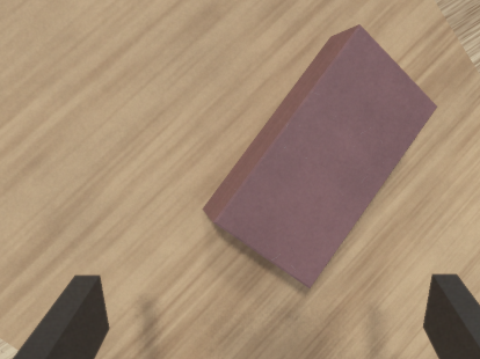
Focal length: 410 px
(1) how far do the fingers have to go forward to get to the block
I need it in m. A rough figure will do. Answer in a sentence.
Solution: Along where the gripper points, the separation between its tips and the block is 0.07 metres.
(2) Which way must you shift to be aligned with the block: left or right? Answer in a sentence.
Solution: In this image, the block sits on the gripper's right.
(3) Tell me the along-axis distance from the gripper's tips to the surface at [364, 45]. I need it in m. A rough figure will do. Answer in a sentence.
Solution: In the gripper's forward direction, the gap from the tips to the surface at [364, 45] measures 0.08 metres.
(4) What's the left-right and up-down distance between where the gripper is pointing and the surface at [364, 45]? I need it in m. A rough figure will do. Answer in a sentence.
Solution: Along its own axes, the gripper should go toward the surface at [364, 45] by 0.05 metres to the right and 0.08 metres up.
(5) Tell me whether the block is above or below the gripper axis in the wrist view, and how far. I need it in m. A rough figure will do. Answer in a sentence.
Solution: Aligning the fingers with the block, as seen in the wrist camera, takes a vertical move of 0.03 metres up.
